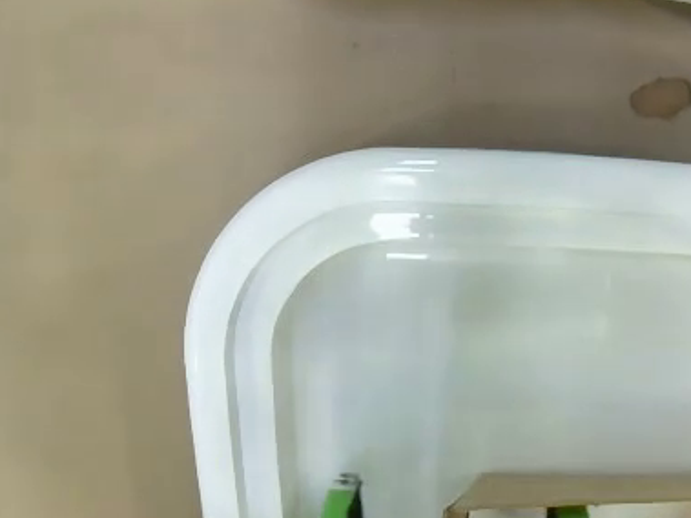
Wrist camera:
The z-distance from the camera to the open brown cardboard tray at (677, 487) is 13.7 centimetres.
The depth of the spot at (119, 382) is 17.1 centimetres.
The open brown cardboard tray at (677, 487) lies at a distance from the spot at (267, 480) of about 9.8 centimetres.
Seen from the camera, the spot at (57, 210) lies at a depth of 16.5 centimetres.
